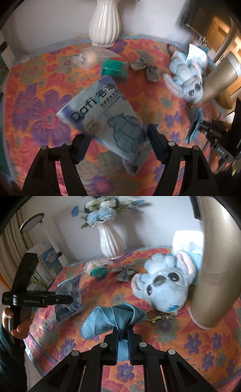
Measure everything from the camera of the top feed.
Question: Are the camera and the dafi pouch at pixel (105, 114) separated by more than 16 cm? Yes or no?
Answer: no

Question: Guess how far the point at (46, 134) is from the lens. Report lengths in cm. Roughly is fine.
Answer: Approximately 11 cm.

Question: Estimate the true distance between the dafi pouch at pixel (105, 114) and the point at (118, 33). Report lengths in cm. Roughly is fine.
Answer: Just about 23 cm.

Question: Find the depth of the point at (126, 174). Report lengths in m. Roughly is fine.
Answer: I'd say 0.11 m.

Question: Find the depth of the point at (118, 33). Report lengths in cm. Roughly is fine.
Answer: Roughly 21 cm from the viewpoint.

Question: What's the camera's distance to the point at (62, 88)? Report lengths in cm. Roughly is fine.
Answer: It's roughly 16 cm from the lens.

